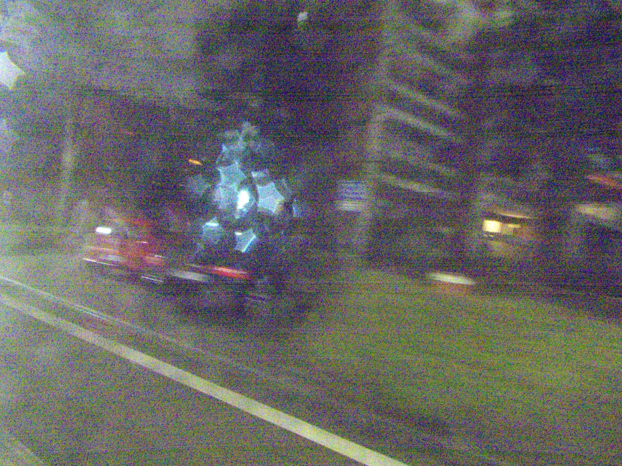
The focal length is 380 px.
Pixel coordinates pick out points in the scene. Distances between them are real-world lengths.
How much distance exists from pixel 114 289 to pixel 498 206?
1701 centimetres

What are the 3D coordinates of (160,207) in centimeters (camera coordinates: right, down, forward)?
(-689, -113, 1759)

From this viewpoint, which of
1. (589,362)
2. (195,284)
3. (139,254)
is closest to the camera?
(589,362)

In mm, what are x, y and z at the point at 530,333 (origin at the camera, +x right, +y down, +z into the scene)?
(2676, 1179, 4629)

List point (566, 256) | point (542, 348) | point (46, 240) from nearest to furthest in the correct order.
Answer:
point (542, 348), point (46, 240), point (566, 256)

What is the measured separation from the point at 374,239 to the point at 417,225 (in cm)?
173

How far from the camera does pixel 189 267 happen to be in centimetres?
618

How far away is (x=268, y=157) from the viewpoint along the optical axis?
16158 mm

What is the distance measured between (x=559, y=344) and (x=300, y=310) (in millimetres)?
4930

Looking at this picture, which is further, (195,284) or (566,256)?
(566,256)

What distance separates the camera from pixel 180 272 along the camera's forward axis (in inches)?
244

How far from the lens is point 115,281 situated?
9.35 meters

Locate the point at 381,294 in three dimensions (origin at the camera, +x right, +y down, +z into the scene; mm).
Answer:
(964, 800, 5185)

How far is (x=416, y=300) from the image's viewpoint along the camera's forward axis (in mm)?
5406

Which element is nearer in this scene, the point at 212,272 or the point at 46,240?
the point at 212,272

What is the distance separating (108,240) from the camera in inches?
358

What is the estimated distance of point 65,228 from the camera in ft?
47.4

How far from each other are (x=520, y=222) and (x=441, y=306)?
1935 centimetres

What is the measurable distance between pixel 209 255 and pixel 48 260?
8377 millimetres

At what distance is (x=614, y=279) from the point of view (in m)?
14.4

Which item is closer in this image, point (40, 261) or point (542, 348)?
point (542, 348)

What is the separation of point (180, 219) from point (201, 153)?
10.8 feet

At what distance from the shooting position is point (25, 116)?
21308 mm
